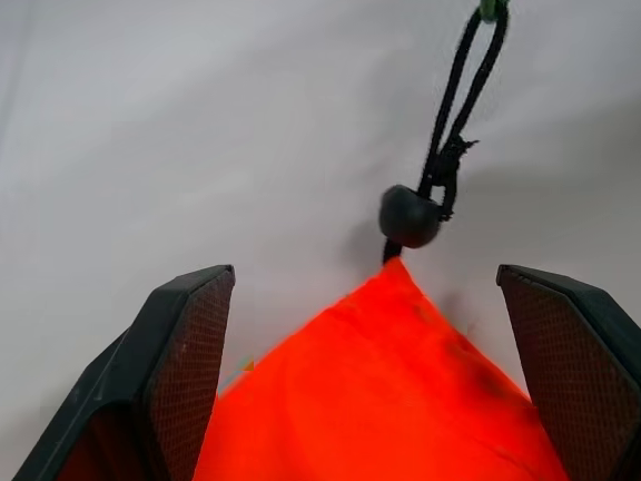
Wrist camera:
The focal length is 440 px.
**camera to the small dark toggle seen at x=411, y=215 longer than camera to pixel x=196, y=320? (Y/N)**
Y.

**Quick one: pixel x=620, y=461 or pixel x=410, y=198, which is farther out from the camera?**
pixel x=410, y=198

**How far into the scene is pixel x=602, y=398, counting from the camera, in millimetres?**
64

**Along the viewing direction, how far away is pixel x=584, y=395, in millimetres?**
68

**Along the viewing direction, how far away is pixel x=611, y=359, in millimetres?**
63

